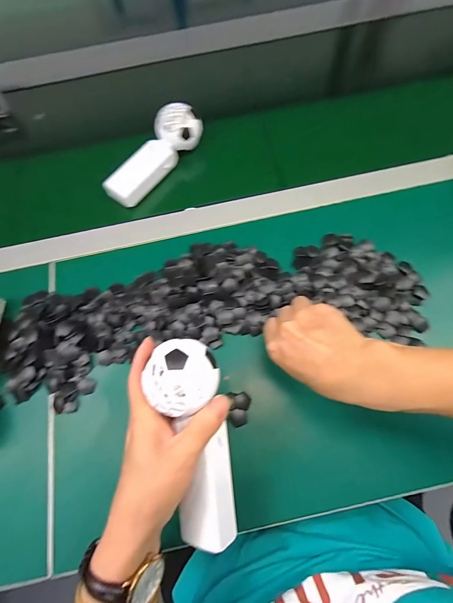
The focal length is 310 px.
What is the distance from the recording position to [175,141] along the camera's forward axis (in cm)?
46.1

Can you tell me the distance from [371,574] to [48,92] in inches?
34.02

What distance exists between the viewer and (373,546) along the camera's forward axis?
1.020 feet

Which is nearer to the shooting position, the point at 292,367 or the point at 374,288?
the point at 292,367

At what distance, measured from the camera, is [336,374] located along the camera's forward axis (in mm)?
260

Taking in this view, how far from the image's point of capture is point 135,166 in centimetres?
45.4

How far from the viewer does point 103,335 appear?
37.9 centimetres

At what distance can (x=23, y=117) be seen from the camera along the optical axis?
594 millimetres

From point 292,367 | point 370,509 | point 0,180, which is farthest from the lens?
point 0,180

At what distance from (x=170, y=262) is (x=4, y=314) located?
215 mm

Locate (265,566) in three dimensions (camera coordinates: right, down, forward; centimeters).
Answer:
(3.9, 26.6, 31.5)

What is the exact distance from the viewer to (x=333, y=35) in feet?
3.363

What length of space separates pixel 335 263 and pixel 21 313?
397 millimetres

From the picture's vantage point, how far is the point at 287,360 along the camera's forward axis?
28.5cm

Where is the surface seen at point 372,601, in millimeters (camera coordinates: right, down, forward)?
(97, 200, 208)

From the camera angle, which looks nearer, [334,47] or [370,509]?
[370,509]

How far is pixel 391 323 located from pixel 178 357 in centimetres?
25.7

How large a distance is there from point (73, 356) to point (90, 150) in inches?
21.97

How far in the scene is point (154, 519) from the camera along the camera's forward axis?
222 mm

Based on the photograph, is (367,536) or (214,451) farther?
(367,536)

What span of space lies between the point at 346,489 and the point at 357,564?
0.213 ft

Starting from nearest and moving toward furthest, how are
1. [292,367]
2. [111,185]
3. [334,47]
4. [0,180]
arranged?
[292,367] < [111,185] < [0,180] < [334,47]

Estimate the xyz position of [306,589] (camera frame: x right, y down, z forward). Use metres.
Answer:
(0.061, 0.218, 0.237)
